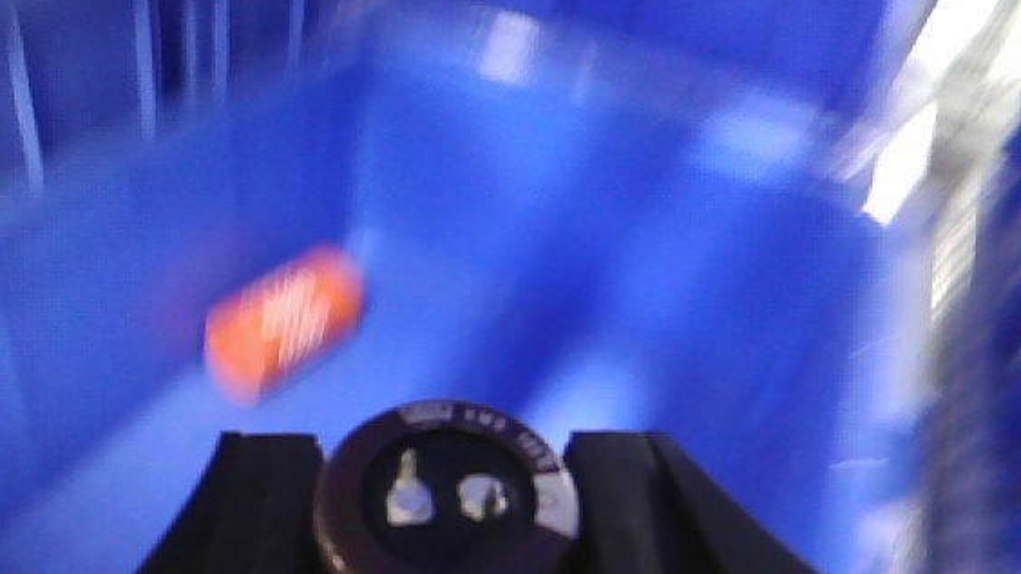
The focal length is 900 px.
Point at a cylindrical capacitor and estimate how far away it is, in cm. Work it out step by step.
Location: (444, 509)
Opposite edges: (323, 559), (563, 559)
Apparent size = 563 − 323 = 240 px
Physical size ≈ 2.3 cm
Depth = focal length × physical size ÷ apparent size = 900 × 2.3 ÷ 240 = 8.6 cm
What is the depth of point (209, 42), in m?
0.590
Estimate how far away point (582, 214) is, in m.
0.524
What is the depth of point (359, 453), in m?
0.099
